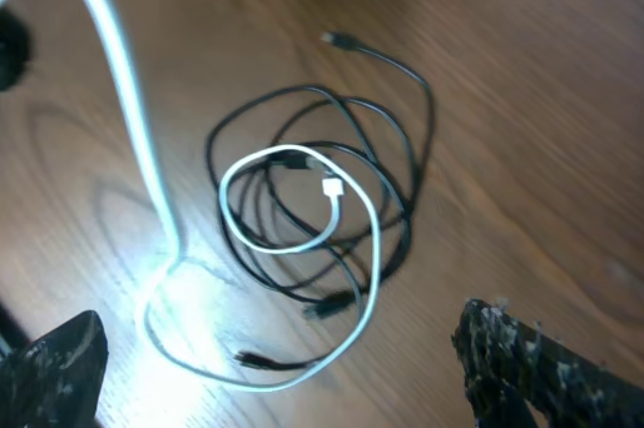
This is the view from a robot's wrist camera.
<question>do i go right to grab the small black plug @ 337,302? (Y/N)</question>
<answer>Y</answer>
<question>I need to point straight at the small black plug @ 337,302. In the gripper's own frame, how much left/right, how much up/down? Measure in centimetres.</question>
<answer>right by 5.6 cm and down by 15.2 cm</answer>
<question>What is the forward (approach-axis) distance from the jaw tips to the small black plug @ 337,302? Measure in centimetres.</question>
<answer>approx. 20.9 cm</answer>
